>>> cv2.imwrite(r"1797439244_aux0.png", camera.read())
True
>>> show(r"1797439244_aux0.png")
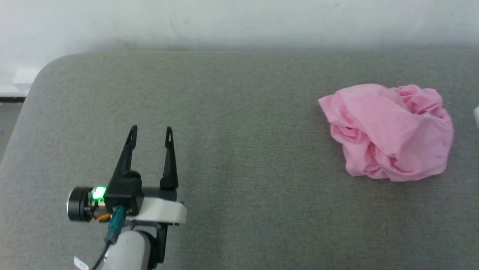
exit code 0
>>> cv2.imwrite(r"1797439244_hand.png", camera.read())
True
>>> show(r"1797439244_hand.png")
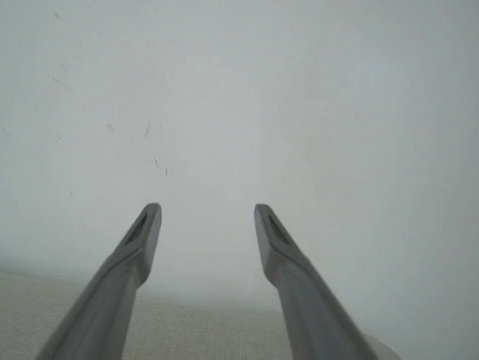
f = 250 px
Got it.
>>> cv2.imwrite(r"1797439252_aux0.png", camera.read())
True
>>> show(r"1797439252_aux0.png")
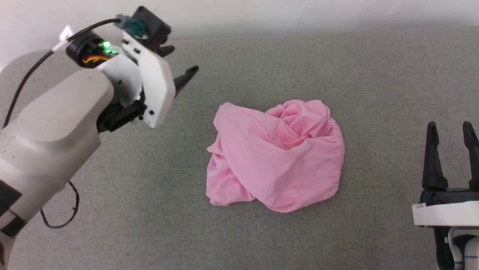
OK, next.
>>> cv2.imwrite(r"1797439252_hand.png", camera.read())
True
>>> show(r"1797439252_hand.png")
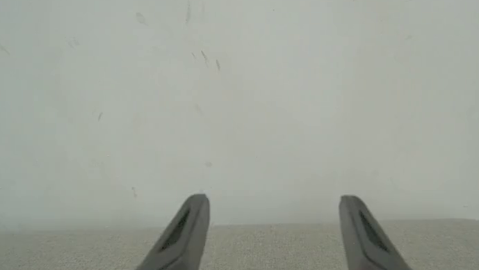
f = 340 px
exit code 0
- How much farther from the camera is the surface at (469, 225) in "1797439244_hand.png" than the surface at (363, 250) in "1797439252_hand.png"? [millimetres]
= 381
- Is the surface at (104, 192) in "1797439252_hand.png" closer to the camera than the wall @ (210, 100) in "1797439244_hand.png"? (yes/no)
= No
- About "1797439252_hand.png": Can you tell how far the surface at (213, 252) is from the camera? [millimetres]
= 378
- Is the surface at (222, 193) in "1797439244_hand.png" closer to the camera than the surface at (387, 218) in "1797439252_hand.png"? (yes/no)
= Yes
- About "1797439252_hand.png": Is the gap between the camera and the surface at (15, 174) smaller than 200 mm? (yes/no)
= No
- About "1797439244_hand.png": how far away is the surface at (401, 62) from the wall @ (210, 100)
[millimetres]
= 265
